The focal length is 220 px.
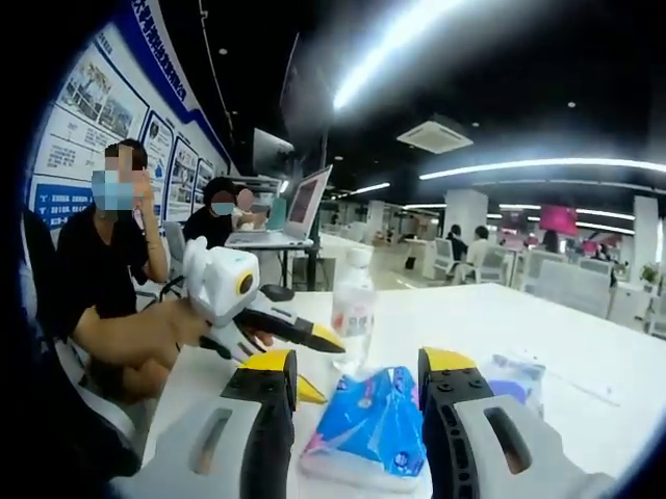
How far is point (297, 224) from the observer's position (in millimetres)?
763

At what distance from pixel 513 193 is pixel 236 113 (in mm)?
5918

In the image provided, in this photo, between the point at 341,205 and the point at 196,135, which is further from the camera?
the point at 341,205

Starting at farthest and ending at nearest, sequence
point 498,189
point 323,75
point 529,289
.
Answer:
1. point 498,189
2. point 529,289
3. point 323,75

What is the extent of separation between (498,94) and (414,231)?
3.75 metres

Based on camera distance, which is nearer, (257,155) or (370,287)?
(370,287)

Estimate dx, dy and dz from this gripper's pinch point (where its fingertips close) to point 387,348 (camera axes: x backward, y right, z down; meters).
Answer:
(-0.237, 0.045, 0.115)

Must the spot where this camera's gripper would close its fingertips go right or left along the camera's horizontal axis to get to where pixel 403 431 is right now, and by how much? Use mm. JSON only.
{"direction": "right", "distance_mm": 29}

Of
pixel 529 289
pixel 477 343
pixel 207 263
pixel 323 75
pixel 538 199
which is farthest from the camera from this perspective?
pixel 538 199

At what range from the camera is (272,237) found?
725 mm

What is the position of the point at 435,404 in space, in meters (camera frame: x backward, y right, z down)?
(-0.063, 0.029, 0.055)

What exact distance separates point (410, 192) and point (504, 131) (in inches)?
112.10

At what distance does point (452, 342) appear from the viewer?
38.9cm

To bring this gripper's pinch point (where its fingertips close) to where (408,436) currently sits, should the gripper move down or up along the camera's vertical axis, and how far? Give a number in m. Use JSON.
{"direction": "down", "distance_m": 0.102}

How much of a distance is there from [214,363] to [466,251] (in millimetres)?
3596

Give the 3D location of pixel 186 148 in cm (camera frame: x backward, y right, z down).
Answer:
(-203.7, -224.2, -139.0)

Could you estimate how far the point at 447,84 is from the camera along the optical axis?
72.69 inches

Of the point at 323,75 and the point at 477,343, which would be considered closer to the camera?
the point at 477,343

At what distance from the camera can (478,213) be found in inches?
175.26

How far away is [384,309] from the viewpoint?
1.837ft

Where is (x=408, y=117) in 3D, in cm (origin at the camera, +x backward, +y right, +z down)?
(-282.5, 79.0, -203.6)

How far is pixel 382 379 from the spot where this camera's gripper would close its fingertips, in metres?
0.12

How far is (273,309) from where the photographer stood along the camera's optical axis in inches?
9.94

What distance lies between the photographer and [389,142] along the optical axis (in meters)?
3.83

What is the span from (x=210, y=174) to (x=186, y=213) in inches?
51.16

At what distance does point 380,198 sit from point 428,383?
5273mm

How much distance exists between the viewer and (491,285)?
899 mm
